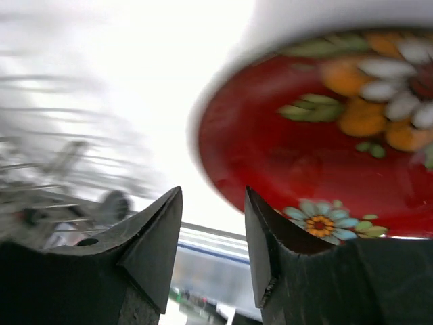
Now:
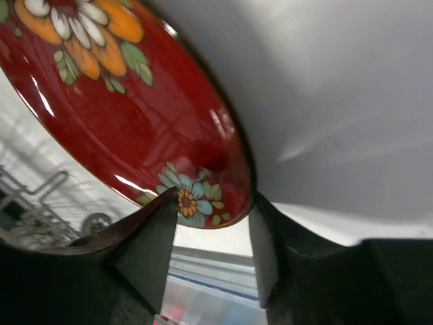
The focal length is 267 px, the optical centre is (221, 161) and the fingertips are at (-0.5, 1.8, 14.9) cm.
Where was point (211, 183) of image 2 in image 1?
[375, 224]
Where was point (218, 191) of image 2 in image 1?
[381, 231]
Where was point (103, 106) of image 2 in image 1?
[322, 152]
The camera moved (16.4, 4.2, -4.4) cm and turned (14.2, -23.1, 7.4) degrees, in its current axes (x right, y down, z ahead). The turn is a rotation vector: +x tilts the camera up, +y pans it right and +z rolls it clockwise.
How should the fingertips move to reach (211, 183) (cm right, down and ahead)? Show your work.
Match in image 1: (375, 224)
Lens distortion: small
With the camera's turn undone = (375, 224) rotated by (-14.2, 23.1, -7.4) degrees = (633, 309)
Shift in x = 633 - 211 = 422 px
Pixels from centre = 633 - 221 = 412 px
Depth = (focal length × move right - pixels from centre × move ahead) / shift = (267 × 16.4 - 412 × (-4.4)) / 422 = (4378.8 - (-1812.8)) / 422 = 6191.6 / 422 = 14.7 cm
Right of the camera = (x - centre x) × depth / focal length = (211 - 221) × 14.7 / 267 = -0.6 cm
Down from the camera = (y - centre y) × depth / focal length = (183 - 161) × 14.7 / 267 = 1.2 cm
Offset = (right, down, depth) - fingertips = (-0.6, 1.2, 14.7) - (-0.5, 1.8, 14.9) = (-0.1, -0.6, -0.2) cm
Between the fingers? yes
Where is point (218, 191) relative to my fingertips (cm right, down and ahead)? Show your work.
Match in image 1: (381, 231)
Lens distortion: small
With the camera's turn undone = (381, 231) rotated by (-14.2, 23.1, -7.4) degrees = (653, 322)
Shift in x = 653 - 218 = 435 px
Pixels from centre = 653 - 221 = 432 px
Depth = (focal length × move right - pixels from centre × move ahead) / shift = (267 × 16.4 - 432 × (-4.4)) / 435 = (4378.8 - (-1900.8)) / 435 = 6279.6 / 435 = 14.4 cm
Right of the camera = (x - centre x) × depth / focal length = (218 - 221) × 14.4 / 267 = -0.2 cm
Down from the camera = (y - centre y) × depth / focal length = (191 - 161) × 14.4 / 267 = 1.6 cm
Offset = (right, down, depth) - fingertips = (-0.2, 1.6, 14.4) - (-0.5, 1.8, 14.9) = (0.3, -0.2, -0.5) cm
Between the fingers? yes
